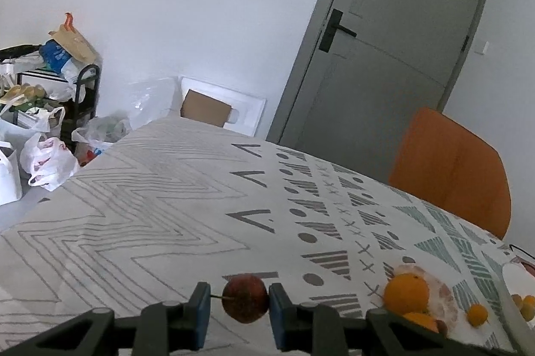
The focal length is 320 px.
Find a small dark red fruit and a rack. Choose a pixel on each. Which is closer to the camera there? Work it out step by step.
Small dark red fruit: at (246, 298), depth: about 13.7 cm
Rack: at (89, 95), depth: about 153.7 cm
Compare the depths: 13.7 < 153.7
Answer: small dark red fruit
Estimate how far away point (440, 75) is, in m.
1.41
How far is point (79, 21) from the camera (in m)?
1.39
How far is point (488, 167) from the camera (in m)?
0.72
